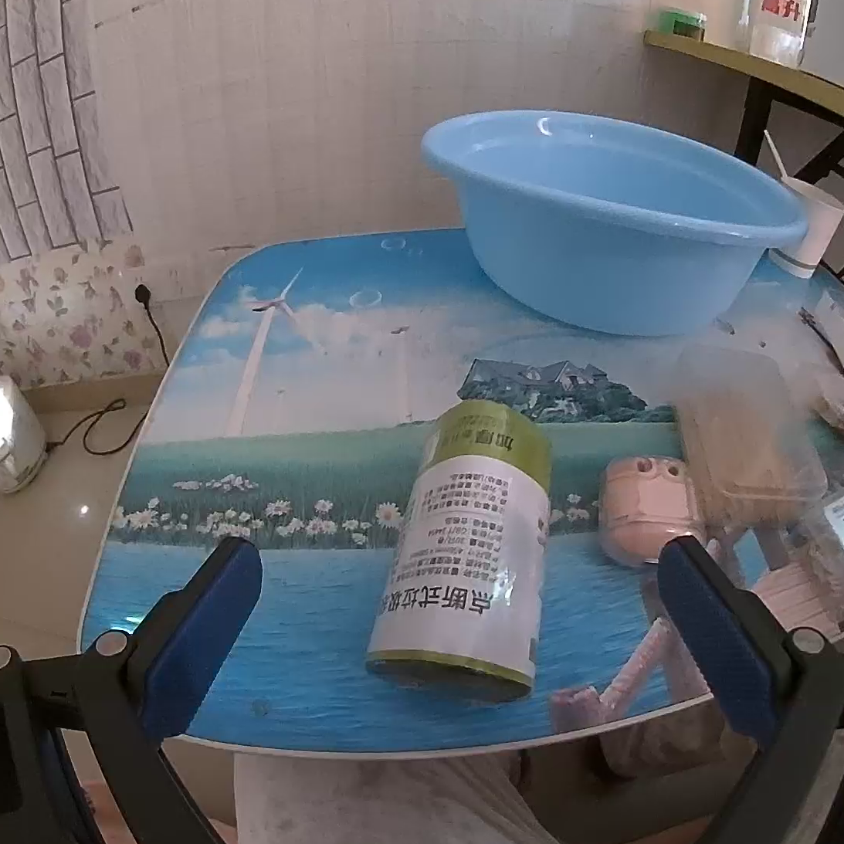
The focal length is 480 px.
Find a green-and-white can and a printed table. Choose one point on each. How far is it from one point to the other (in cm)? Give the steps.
Green-and-white can: at (469, 559), depth ≈ 12.2 cm
Printed table: at (306, 497), depth ≈ 19.1 cm
Gap across the image ≈ 6.7 cm
Depth gap = 19.1 − 12.2 = 6.9 cm
Straight-line distance = √(gap across the image² + depth gap²) = √(6.7² + 6.9²) = 9.6 cm
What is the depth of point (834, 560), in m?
0.142
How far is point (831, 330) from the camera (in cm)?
27.8
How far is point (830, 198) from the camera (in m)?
0.326
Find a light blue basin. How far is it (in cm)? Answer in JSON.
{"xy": [604, 219], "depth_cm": 18.0}
